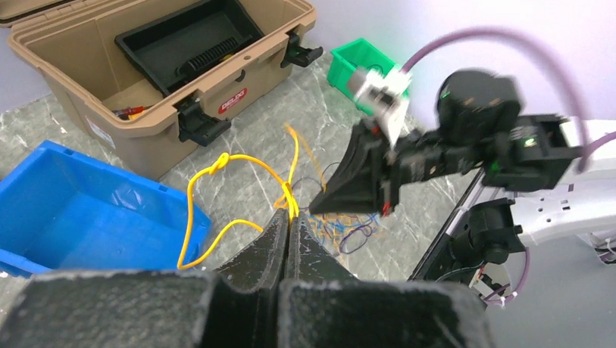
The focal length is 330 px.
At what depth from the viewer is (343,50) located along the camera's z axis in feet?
2.498

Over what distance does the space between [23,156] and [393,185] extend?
58.5 cm

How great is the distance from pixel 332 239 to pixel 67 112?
500mm

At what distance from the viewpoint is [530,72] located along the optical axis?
62.3cm

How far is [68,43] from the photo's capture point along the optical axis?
0.494 metres

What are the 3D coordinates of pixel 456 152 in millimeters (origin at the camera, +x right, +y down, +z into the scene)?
(161, -23, 355)

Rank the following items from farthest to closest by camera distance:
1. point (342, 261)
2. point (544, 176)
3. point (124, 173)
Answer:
point (342, 261) → point (124, 173) → point (544, 176)

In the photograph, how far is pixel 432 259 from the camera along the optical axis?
59.3 cm

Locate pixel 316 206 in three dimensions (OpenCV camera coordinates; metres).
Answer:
(0.010, 0.039, 0.400)

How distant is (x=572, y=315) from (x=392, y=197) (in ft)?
1.674

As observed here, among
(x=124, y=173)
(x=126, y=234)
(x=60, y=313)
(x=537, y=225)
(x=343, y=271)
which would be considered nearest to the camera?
(x=60, y=313)

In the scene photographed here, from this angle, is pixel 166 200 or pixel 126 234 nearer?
pixel 166 200

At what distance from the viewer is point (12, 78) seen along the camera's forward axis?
1.770 feet

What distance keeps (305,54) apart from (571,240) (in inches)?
26.97

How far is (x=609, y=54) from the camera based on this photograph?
537 millimetres

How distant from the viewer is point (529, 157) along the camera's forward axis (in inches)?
13.18

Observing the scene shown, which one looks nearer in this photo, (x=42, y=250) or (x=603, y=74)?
(x=42, y=250)

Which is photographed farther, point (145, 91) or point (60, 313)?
point (145, 91)

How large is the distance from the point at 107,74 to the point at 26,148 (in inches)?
7.09

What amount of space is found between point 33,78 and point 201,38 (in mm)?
303

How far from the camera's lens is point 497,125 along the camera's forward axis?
0.325 metres

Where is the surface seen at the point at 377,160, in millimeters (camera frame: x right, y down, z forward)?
(73, -15, 344)

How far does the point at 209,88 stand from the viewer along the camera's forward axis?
1.539ft
